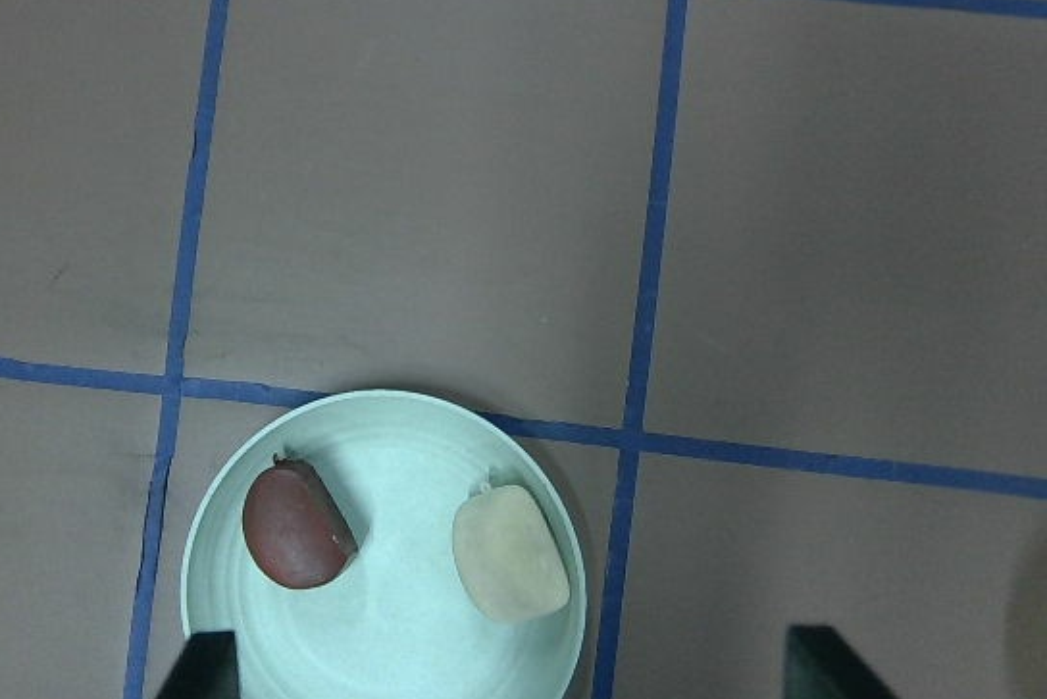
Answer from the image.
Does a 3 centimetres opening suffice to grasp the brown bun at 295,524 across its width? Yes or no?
No.
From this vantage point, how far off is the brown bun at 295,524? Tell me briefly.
The brown bun at 295,524 sits 43.0 centimetres from the camera.
